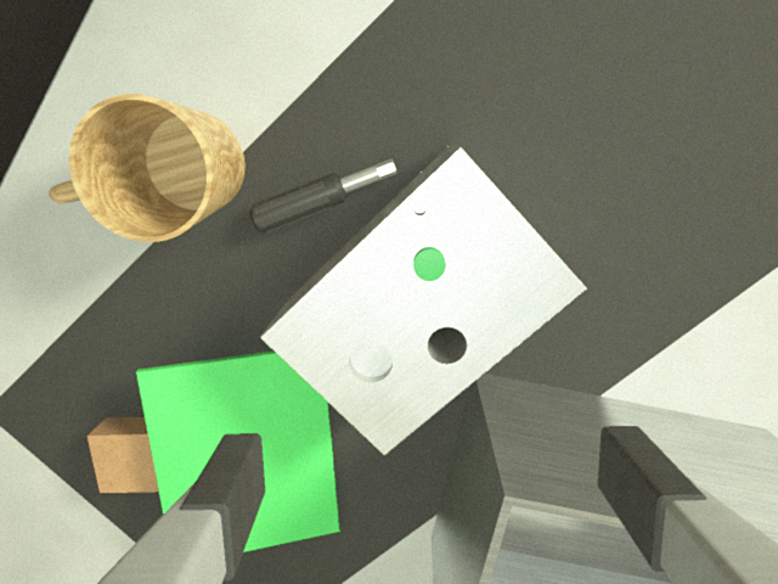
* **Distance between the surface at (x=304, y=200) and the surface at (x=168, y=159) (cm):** 8.8
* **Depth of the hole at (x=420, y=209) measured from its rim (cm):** 1.1
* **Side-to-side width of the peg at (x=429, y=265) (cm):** 1.6
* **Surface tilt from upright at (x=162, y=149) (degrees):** 90
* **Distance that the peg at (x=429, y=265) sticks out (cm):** 0.8
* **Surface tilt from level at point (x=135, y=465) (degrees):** 0
